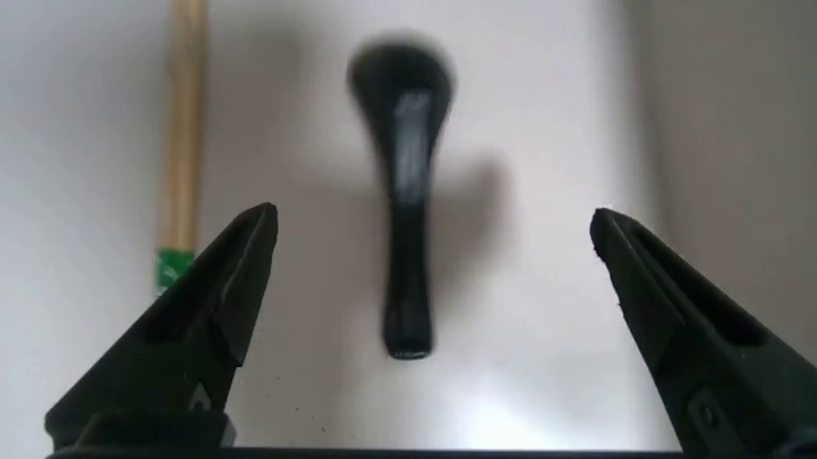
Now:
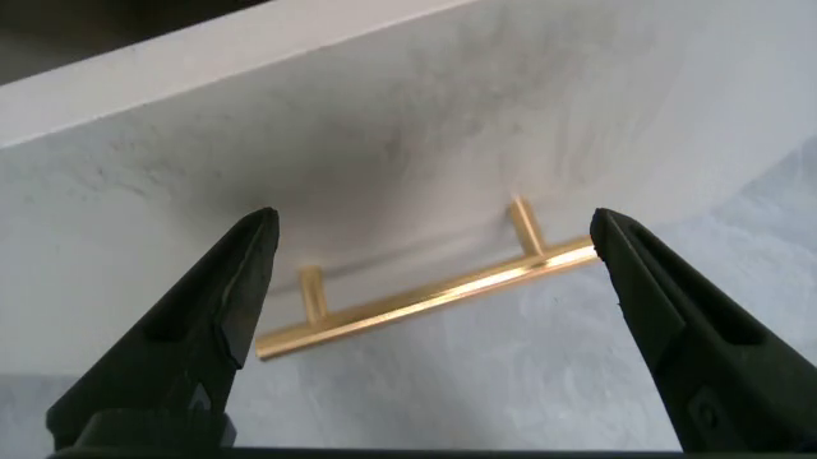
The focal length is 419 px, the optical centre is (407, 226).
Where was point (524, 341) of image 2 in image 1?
hidden
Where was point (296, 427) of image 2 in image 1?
hidden
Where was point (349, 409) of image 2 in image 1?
hidden
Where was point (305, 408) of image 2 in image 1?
hidden
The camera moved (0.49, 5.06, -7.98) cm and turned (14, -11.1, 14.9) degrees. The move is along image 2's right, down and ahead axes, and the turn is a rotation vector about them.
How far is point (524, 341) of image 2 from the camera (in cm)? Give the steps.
Match in image 1: hidden, so can't triangulate
Estimated depth: about 57.4 cm
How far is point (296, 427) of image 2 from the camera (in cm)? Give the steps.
Match in image 1: hidden, so can't triangulate
Estimated depth: about 59.7 cm
